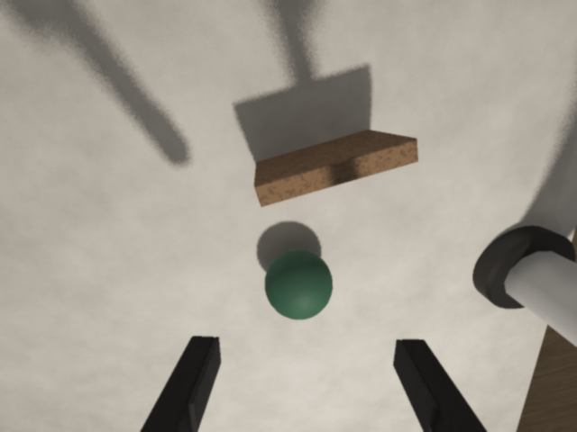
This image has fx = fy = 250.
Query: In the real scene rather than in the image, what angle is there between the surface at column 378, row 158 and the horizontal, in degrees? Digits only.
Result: 0
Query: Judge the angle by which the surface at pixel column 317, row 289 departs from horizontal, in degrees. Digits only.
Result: 35
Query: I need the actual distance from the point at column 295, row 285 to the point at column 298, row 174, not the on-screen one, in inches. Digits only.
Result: 3.4
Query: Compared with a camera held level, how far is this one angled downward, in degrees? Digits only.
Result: 66
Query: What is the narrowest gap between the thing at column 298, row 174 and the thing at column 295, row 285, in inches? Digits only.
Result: 2.3
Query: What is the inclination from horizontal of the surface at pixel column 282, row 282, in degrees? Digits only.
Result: 51
